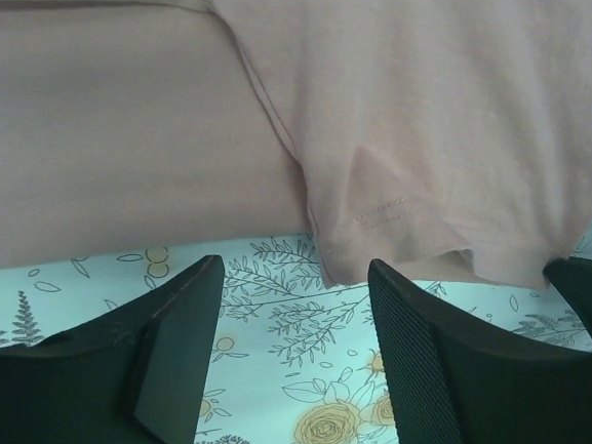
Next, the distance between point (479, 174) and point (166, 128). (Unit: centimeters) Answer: Looks like 14 cm.
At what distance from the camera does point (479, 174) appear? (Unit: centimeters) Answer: I'd say 19 cm.
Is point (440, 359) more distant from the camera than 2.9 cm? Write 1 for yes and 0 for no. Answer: 1
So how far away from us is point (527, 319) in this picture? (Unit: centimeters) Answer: That's 24 cm.
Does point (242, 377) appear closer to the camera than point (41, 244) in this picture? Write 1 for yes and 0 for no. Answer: 0
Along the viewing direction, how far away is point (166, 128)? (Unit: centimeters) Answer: 16 cm, roughly.
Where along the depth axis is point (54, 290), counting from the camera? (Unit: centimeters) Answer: About 17 cm from the camera.
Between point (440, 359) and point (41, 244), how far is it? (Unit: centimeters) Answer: 16 cm or so.
